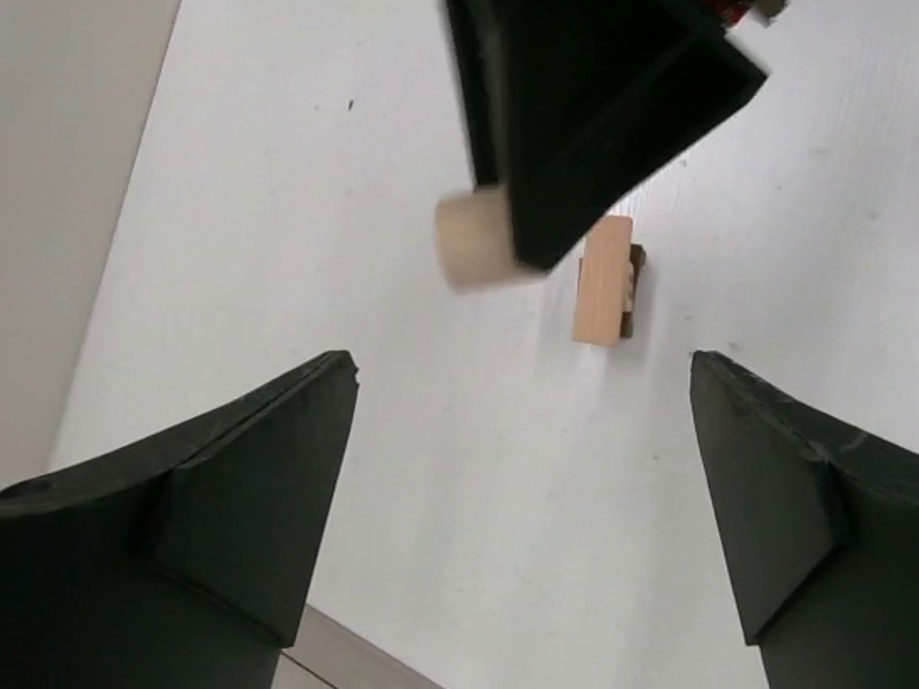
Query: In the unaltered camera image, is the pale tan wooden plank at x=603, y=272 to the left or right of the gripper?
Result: right
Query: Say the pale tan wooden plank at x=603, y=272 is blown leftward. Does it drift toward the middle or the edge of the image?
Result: the middle
